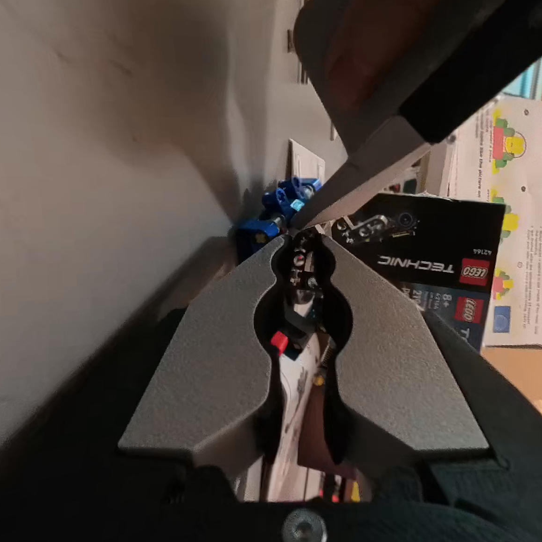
Let me know whether the spot at <82, 10> is farther from the camera than 100 millimetres.

no

At what distance from the camera does the spot at <467, 24> appear? Tell me briefly.

About 95 millimetres from the camera.

Is the spot at <477, 304> or is the spot at <139, 45> the farther one from the camera? Tell me briefly.

The spot at <477, 304> is farther.

Estimate the distance that separates the spot at <467, 24> and the spot at <82, 10>. Tell me briefly.

Straight line: 91 millimetres.

